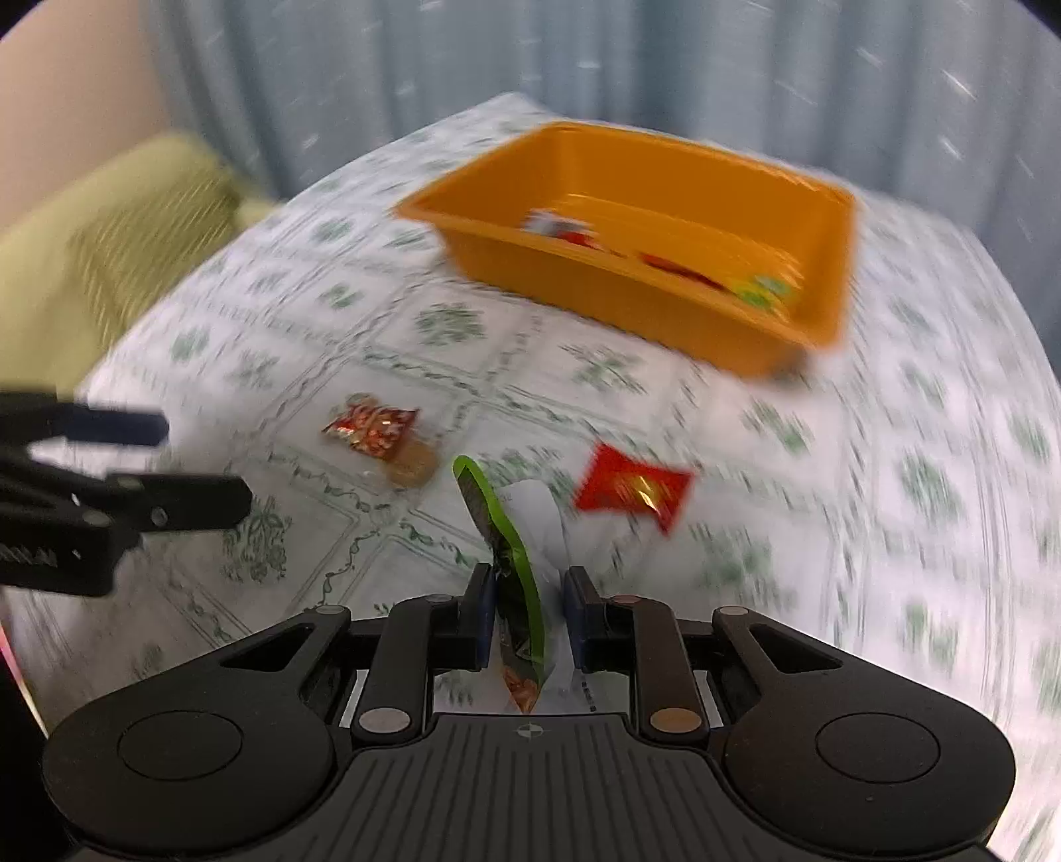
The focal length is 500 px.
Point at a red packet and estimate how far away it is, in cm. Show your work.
Pixel: (621, 483)
Edge pixels: (587, 475), (679, 506)
Apparent size = √((679 − 587)² + (506 − 475)²) = 97 px
Physical size ≈ 4.2 cm
Distance from the camera = focal length × physical size ÷ apparent size = 500 × 4.2 ÷ 97 = 21.6 cm
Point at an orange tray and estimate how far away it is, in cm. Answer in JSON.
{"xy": [720, 213], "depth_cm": 34.3}
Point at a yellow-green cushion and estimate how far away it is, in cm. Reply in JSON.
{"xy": [130, 255], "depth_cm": 72.6}
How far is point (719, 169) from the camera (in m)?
0.320
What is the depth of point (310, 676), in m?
0.066
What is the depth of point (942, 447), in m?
0.217
